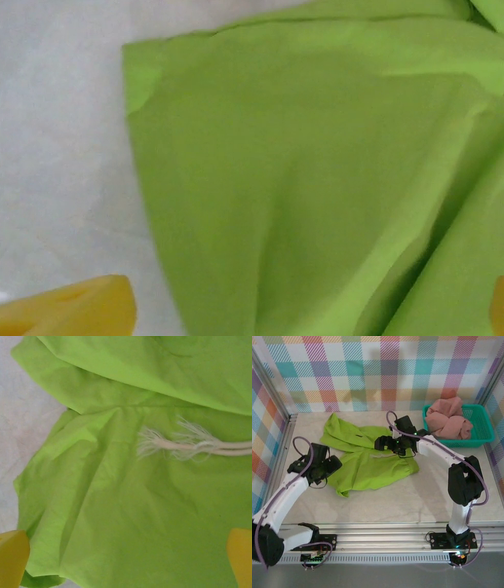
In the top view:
Fingertips to the green cloth @ (325, 205), what's the distance (meters)? Number only.
Answer: 0.108
